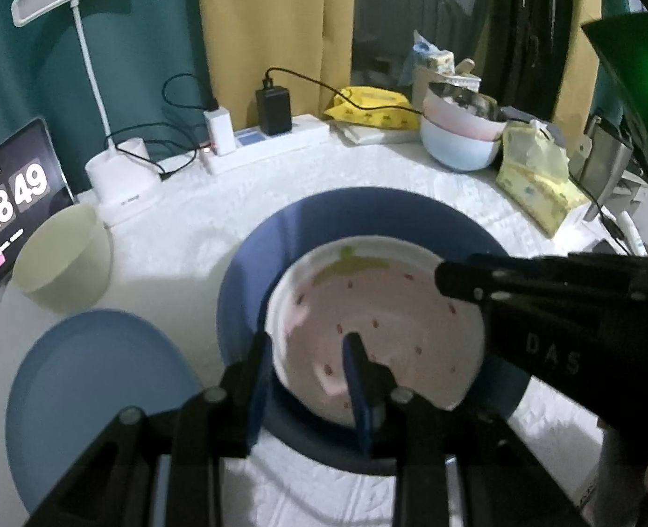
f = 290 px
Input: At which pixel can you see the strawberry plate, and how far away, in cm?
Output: x=382, y=324, 17.0 cm
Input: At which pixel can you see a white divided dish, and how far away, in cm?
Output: Not visible
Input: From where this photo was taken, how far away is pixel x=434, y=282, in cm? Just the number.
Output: 16.4
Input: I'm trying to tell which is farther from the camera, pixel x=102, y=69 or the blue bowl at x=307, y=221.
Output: pixel x=102, y=69
